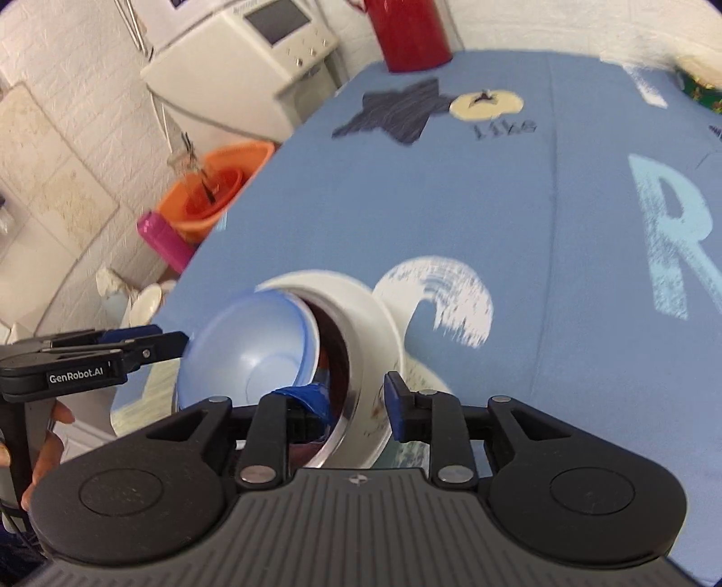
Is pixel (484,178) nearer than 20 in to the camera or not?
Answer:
Yes.
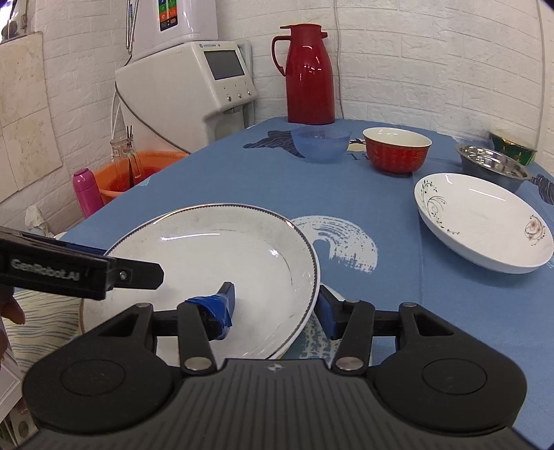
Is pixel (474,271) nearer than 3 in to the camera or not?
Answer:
No.
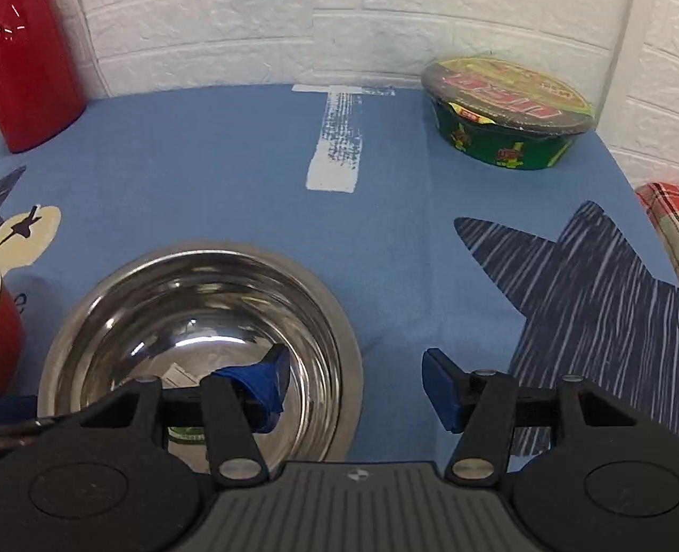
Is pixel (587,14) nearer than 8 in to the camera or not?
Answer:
No.
